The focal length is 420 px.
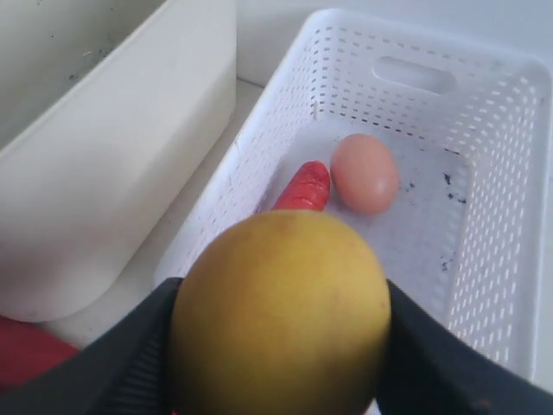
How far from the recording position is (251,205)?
0.855ft

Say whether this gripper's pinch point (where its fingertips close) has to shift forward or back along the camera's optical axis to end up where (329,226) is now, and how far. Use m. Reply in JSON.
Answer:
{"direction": "back", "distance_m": 0.021}

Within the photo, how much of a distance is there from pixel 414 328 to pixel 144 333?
5.4 cm

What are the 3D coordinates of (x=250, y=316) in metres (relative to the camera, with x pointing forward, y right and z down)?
(0.081, -0.005, 0.024)

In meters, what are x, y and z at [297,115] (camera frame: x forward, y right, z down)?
(0.300, 0.016, -0.053)

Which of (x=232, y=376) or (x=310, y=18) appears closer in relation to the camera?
(x=232, y=376)

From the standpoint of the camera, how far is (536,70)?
9.60 inches

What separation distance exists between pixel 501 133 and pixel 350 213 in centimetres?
10.8

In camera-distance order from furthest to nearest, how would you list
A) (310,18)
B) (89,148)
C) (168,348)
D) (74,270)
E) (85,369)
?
(310,18) > (74,270) > (89,148) > (168,348) > (85,369)

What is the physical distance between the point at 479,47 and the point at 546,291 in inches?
6.04

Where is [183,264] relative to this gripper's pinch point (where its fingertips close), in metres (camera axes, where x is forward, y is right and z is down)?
(0.064, -0.039, 0.000)

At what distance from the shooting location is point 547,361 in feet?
0.794

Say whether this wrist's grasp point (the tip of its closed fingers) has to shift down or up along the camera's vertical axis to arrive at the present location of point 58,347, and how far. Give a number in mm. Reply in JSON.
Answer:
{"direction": "down", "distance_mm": 54}

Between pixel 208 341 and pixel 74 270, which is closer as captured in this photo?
pixel 208 341

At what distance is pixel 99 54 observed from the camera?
0.365 m

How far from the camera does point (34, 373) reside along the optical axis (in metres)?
0.227

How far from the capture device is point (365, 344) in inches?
3.35

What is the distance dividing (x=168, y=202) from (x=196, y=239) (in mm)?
98

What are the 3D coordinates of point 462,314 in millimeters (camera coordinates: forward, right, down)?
(232, 102, 67)

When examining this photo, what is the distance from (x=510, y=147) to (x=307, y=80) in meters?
0.133

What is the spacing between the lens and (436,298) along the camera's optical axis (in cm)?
25.7

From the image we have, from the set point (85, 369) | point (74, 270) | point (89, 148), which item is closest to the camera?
point (85, 369)

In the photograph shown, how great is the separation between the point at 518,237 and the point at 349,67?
15.4 centimetres

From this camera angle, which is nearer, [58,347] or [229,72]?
[58,347]

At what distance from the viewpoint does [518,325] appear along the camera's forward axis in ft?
0.558

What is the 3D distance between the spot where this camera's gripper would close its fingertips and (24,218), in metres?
0.107

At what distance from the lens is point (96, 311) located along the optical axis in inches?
9.88
